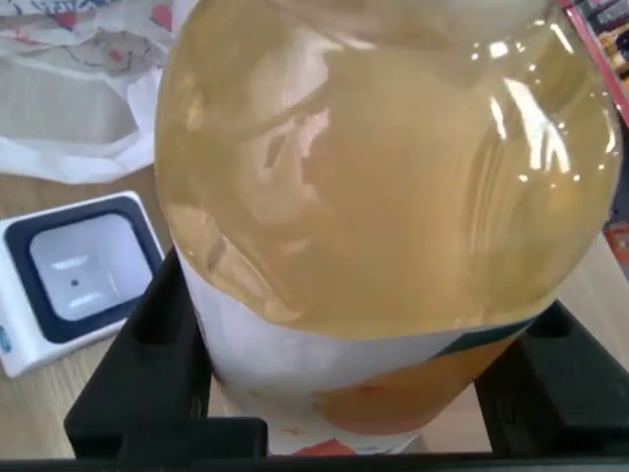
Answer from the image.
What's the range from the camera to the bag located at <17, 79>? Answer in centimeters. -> 35 centimeters.
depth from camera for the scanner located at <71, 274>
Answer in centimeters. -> 28 centimeters.
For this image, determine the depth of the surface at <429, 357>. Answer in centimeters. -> 7 centimeters.
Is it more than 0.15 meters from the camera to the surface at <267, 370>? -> No.
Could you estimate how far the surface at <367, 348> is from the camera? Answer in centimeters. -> 6 centimeters.
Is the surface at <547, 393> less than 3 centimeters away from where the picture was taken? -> No.
